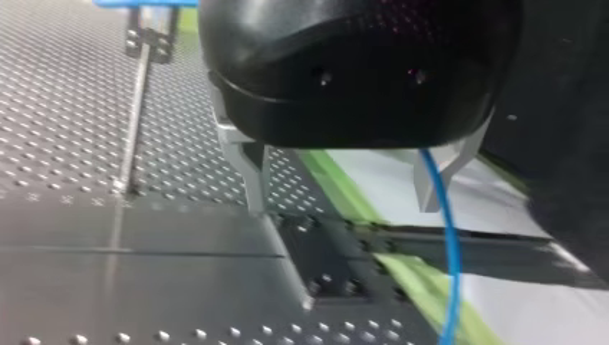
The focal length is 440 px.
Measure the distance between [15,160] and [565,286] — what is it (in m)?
0.51

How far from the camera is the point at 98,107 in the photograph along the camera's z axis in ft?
1.48

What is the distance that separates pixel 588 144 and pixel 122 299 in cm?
68.8

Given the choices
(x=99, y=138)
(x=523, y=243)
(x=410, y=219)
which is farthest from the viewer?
(x=523, y=243)

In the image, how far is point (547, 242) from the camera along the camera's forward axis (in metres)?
0.54

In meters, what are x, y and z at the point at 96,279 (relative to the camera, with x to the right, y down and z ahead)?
(-0.123, 0.054, 0.254)

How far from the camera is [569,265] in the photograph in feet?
1.66

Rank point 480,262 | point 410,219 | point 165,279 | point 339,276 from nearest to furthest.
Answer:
point 165,279 → point 339,276 → point 480,262 → point 410,219

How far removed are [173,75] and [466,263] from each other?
0.46m

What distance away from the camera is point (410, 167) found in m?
0.62

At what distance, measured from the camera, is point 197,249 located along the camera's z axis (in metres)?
0.31

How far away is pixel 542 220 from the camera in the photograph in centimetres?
62.9

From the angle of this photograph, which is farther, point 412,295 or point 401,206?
point 401,206

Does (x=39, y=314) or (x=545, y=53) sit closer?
(x=39, y=314)

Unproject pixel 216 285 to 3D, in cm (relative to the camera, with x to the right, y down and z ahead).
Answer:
(-6.0, 6.4, 28.2)

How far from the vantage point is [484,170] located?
29.76 inches

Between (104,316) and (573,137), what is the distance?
2.355 feet

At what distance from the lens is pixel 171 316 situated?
248 mm

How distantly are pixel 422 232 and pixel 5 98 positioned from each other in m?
0.42

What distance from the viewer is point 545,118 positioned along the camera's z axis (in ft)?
2.48

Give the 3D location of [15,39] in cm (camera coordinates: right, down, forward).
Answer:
(-36.1, -18.0, 53.4)

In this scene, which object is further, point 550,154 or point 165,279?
point 550,154

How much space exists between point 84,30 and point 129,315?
0.57m
